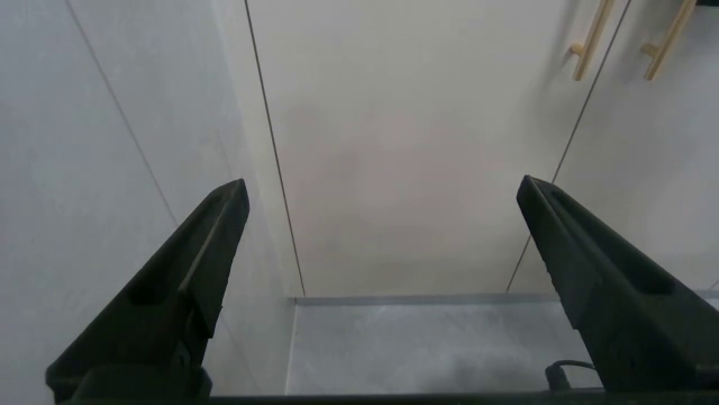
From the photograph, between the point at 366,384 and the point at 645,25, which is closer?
the point at 645,25

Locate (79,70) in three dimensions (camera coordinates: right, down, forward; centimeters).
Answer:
(-14.5, -7.1, 18.6)

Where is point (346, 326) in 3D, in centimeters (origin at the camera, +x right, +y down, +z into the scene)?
(-2.8, 25.7, 78.6)

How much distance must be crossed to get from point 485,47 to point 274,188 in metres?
0.333

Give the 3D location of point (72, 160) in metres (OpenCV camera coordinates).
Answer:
(-0.145, -0.024, 0.182)

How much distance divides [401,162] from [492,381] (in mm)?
526

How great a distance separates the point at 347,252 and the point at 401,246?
93 mm

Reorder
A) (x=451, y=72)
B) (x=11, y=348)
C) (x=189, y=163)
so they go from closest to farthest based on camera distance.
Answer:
1. (x=11, y=348)
2. (x=189, y=163)
3. (x=451, y=72)

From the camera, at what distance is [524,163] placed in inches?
20.11

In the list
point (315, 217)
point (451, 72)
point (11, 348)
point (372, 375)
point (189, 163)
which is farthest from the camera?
point (372, 375)

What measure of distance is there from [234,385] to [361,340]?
15.57 inches

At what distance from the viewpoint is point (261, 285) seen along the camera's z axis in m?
0.536

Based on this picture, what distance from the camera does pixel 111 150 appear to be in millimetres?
210

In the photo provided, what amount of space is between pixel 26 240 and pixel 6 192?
22 mm

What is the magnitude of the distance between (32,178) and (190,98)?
17.1 centimetres

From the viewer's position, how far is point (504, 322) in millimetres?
797

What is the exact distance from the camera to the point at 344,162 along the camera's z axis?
1.669ft

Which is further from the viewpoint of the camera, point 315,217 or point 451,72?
point 315,217

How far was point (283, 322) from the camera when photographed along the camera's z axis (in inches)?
27.13

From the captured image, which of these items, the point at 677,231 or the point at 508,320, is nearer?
the point at 677,231

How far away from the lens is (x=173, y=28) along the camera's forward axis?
11.03 inches

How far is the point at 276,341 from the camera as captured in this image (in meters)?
0.628

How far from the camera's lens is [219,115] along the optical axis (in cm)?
38.3
